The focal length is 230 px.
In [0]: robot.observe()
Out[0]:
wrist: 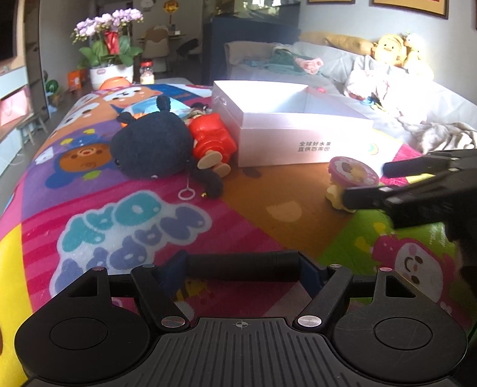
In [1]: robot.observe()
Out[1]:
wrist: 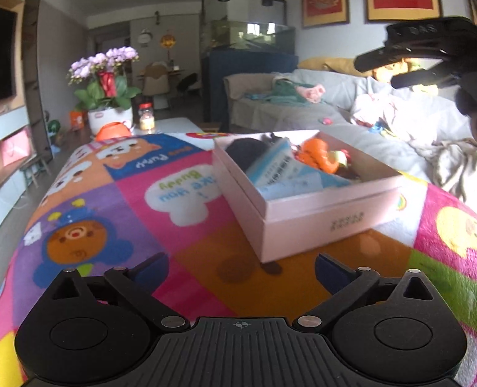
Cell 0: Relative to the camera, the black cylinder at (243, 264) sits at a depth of 13.4 cm.
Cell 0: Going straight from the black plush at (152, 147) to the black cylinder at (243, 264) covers 14.3 cm.
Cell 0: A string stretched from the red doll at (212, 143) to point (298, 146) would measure 10.6 cm.
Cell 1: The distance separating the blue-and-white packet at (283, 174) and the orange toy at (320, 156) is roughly 6.6 cm.
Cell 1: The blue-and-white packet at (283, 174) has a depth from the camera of 24.5 cm.
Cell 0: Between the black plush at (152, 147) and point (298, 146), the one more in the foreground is the black plush at (152, 147).
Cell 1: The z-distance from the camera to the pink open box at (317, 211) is 20.4 cm.
